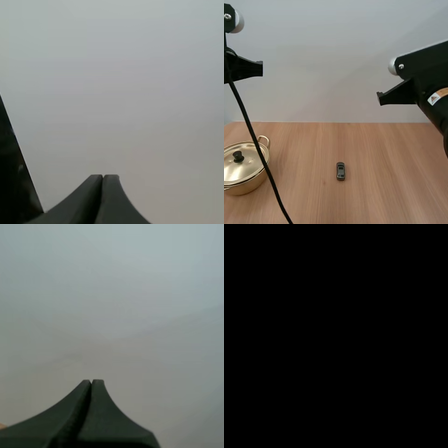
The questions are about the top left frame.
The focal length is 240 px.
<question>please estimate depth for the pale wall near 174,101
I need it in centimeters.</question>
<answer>Depth: 43 cm.</answer>
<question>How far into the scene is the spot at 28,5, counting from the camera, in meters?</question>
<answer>That's 0.48 m.</answer>
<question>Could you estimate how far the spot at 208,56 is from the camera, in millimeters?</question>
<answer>392 mm from the camera.</answer>
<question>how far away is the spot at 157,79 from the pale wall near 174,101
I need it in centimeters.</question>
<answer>roughly 5 cm</answer>
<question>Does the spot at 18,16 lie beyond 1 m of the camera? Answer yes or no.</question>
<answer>No.</answer>
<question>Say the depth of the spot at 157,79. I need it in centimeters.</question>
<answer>Estimated at 43 cm.</answer>
